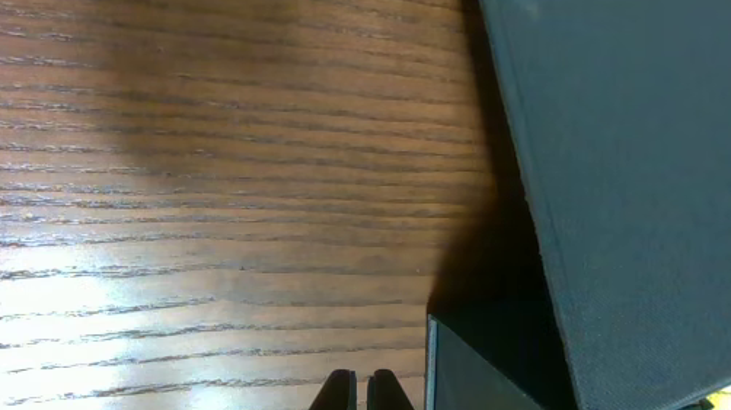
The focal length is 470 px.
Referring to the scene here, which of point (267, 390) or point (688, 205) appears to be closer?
point (688, 205)

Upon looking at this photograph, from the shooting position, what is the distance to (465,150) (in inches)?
7.05

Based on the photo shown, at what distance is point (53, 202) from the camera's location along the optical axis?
129mm

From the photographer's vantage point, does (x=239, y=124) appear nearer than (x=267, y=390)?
Yes

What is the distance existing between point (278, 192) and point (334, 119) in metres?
0.03

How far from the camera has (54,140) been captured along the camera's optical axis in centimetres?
12.6

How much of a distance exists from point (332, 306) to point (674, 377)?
108mm

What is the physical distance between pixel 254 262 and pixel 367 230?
4.2cm

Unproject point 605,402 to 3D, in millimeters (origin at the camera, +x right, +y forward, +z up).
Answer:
(62, 120, -51)

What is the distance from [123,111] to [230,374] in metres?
0.09

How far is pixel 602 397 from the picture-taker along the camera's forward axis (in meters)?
0.12

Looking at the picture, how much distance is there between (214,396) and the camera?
164 millimetres

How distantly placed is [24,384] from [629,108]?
20.4 centimetres

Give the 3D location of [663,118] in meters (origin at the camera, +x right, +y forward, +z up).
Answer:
(0.094, 0.152, 0.027)

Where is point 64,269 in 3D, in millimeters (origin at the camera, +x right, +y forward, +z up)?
(-87, 134, -19)

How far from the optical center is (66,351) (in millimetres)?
140

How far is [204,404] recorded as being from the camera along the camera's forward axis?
6.41 inches

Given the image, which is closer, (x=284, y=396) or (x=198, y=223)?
(x=198, y=223)

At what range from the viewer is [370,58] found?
0.15 m

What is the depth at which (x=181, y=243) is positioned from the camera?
146 millimetres

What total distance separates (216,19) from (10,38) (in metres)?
0.05
